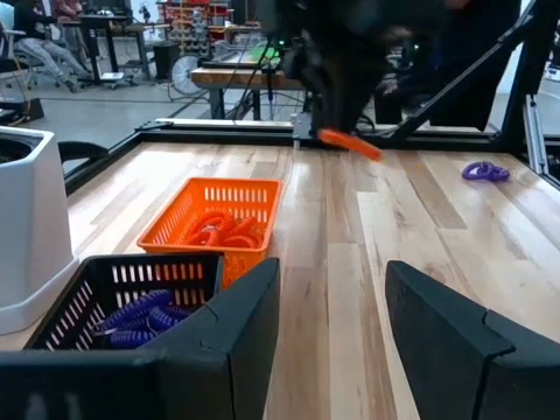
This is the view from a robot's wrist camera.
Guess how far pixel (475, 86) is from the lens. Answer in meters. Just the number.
0.71
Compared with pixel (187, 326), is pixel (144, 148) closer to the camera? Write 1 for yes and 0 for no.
0
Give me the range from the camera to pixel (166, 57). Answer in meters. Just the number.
3.71
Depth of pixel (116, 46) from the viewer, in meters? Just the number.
3.94
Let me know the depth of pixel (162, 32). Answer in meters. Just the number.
3.67
